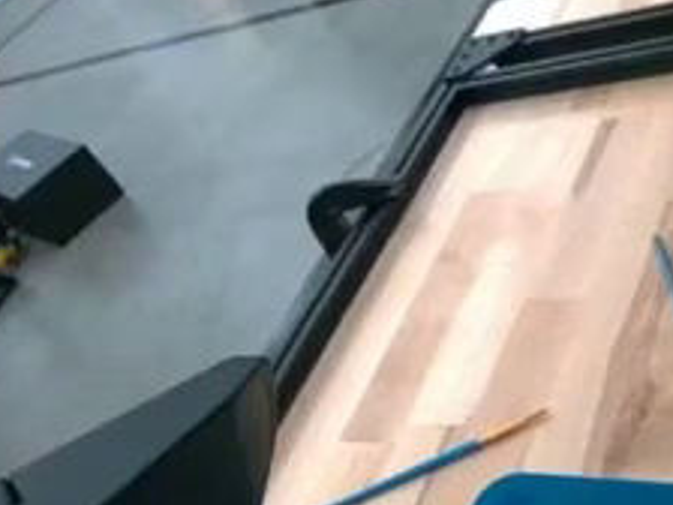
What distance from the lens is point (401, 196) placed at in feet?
2.452

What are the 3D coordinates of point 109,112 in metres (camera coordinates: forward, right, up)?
(4.027, -0.874, 0.556)

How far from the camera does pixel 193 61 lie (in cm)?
404.9

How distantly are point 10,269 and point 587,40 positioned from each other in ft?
9.246

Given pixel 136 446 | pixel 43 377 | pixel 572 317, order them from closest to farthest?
1. pixel 136 446
2. pixel 572 317
3. pixel 43 377

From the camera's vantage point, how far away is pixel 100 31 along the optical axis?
15.587 feet

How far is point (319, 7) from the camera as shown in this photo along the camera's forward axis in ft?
12.564

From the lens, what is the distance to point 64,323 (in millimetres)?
2900

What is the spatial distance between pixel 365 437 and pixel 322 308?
125 mm

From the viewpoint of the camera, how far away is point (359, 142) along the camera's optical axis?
2.817 meters

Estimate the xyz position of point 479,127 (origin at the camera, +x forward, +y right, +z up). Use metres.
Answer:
(0.787, 0.118, 0.102)

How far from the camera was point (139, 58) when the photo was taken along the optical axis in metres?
4.365

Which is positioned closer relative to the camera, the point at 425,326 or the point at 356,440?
the point at 356,440

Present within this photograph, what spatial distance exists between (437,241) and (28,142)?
118.63 inches

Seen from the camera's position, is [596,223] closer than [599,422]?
No

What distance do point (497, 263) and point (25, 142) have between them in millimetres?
3094

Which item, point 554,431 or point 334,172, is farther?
point 334,172

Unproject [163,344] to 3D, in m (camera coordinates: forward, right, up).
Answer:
(2.553, -0.418, -0.228)

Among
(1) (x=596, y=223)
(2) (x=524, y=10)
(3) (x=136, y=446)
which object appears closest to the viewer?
(3) (x=136, y=446)

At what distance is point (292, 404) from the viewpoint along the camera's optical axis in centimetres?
64.5

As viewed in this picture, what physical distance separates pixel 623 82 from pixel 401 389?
306 millimetres

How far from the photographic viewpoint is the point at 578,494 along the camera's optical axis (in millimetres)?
396

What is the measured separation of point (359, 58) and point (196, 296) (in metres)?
1.081
